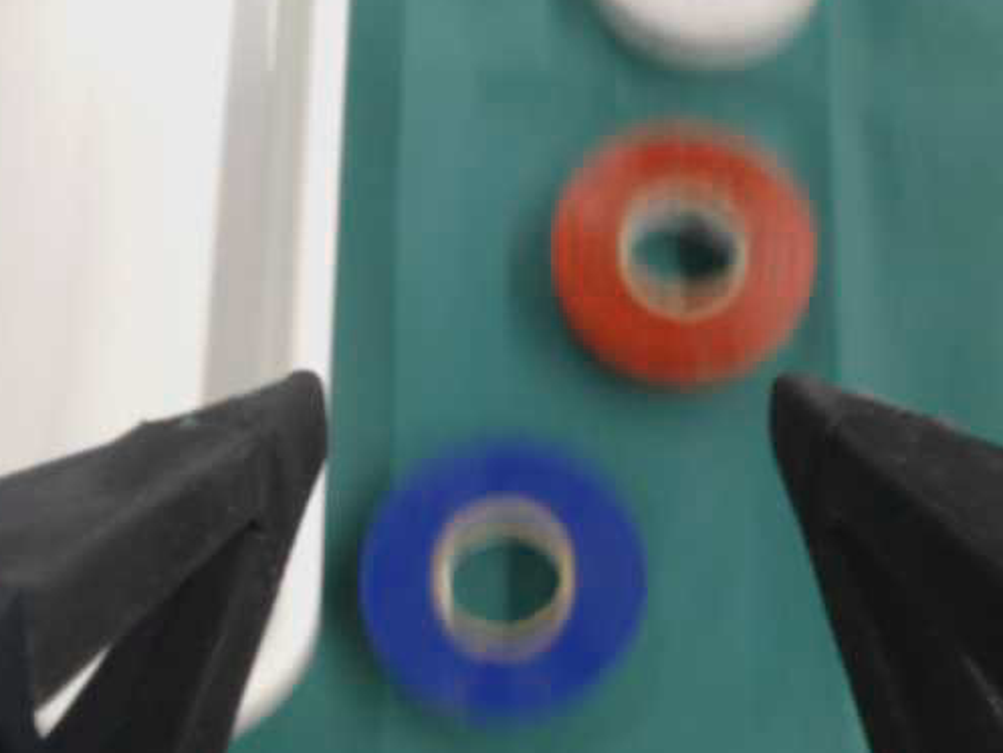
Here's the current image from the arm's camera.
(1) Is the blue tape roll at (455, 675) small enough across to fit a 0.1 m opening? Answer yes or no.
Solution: yes
